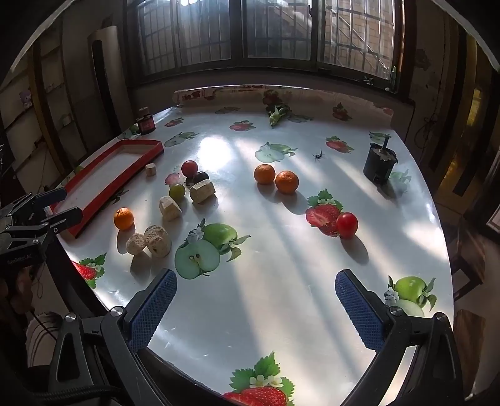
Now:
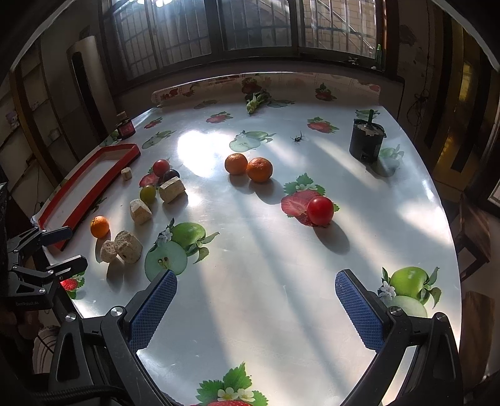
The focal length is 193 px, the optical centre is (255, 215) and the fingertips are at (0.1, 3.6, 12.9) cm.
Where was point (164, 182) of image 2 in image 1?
[195, 183]
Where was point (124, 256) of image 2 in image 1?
[155, 249]
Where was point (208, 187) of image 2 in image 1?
[237, 192]
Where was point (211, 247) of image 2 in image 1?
[243, 248]
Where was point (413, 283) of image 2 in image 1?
[414, 290]
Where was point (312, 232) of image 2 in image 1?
[332, 241]
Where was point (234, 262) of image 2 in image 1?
[266, 263]
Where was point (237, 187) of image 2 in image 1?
[265, 196]
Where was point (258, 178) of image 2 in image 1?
[286, 189]
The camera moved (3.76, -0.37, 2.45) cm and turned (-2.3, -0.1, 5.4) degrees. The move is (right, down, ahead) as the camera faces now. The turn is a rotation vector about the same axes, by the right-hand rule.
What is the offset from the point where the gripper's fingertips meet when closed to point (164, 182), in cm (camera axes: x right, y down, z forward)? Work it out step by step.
Same point in image 1: (195, 183)
Lens distortion: too large to triangulate
Estimated depth ≈ 28.4 cm
Right of the camera ≈ -14.6 cm
Down from the camera ≈ -5.3 cm
From the fingertips = (right, down, depth) − fingertips = (-14.6, -5.3, 28.4) − (0.1, 3.6, 12.9) = (-14.7, -8.9, 15.5) cm
Is that point where the fingertips would close? no
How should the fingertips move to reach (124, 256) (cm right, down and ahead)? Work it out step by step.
Same point in image 1: (155, 249)
Lens distortion: too large to triangulate
Estimated depth ≈ 19.1 cm
Right of the camera ≈ -15.8 cm
Down from the camera ≈ 5.0 cm
From the fingertips = (right, down, depth) − fingertips = (-15.8, 5.0, 19.1) − (0.1, 3.6, 12.9) = (-15.9, 1.4, 6.2) cm
Is that point where the fingertips would close? no
